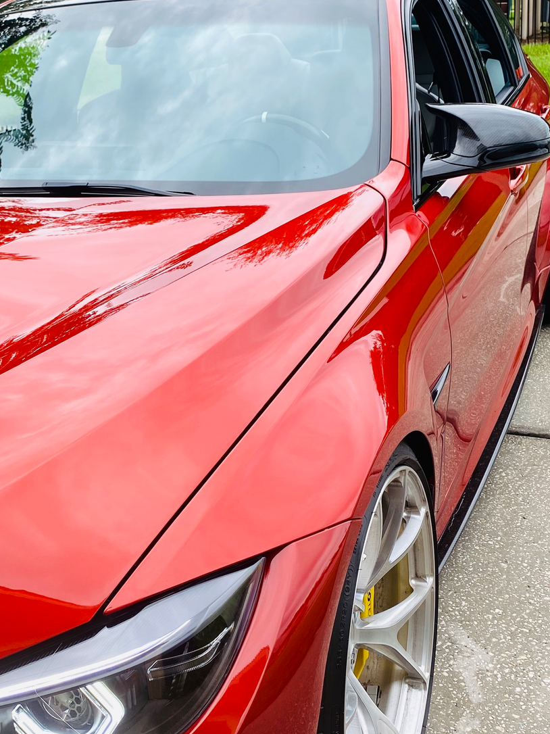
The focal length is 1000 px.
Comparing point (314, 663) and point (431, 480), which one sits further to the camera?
point (431, 480)

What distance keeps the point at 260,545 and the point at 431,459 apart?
0.82m

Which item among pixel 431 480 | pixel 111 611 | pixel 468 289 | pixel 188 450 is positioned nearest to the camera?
pixel 111 611

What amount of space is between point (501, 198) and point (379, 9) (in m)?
0.69

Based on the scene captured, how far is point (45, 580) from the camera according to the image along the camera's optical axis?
1189 millimetres

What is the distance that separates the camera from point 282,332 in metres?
1.74

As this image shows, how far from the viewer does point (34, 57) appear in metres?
2.94

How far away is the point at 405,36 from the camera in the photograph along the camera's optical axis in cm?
264

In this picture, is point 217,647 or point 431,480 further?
point 431,480

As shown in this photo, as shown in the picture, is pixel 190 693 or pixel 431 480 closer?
pixel 190 693

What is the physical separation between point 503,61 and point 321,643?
10.7 ft

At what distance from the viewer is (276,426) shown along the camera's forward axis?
1.52m

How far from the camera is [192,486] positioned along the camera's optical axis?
1.34 m

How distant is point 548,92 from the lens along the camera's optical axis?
454 cm

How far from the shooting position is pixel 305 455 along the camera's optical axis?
1.52 m

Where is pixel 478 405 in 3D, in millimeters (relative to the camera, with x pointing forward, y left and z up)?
(2671, -546, -105)

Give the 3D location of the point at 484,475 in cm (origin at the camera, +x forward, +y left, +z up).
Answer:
(281, -59, -31)

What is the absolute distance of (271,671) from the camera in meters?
1.30

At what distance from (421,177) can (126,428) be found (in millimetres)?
1271

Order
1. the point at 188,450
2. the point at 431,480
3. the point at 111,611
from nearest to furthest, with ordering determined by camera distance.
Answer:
the point at 111,611, the point at 188,450, the point at 431,480

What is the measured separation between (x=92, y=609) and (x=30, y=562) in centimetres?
10

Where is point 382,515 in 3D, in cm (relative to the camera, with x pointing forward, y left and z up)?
(185, -20, -28)

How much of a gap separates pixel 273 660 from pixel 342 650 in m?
0.24
